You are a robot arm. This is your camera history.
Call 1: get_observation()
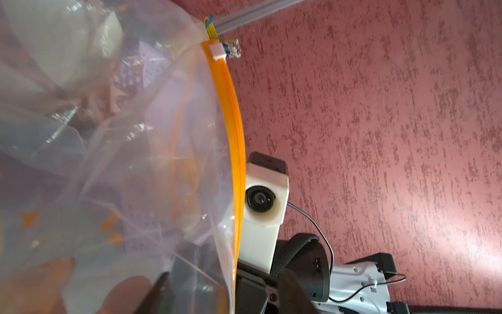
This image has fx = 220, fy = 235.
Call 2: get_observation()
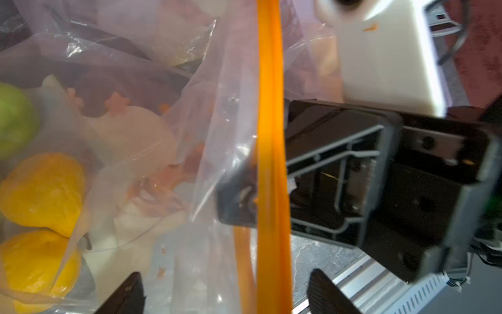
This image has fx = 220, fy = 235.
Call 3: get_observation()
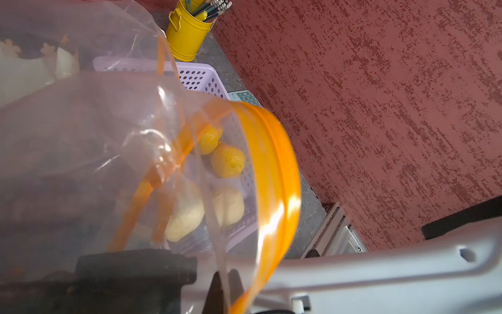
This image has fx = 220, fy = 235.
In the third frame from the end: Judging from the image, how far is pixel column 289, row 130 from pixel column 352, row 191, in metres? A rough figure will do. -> 0.28 meters
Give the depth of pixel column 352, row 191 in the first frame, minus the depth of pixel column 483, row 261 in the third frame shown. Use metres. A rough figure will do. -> 0.66 meters
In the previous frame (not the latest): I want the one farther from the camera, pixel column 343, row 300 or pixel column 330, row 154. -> pixel column 330, row 154
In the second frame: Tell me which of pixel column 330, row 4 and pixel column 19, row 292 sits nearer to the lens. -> pixel column 330, row 4
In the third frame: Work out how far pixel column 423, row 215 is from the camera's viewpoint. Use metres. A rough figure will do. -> 0.61 meters
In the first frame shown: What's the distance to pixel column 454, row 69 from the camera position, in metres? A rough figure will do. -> 0.70 meters
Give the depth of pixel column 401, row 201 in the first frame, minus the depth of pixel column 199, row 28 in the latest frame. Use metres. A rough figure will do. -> 0.25 meters
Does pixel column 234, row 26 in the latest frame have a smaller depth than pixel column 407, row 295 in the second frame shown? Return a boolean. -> false
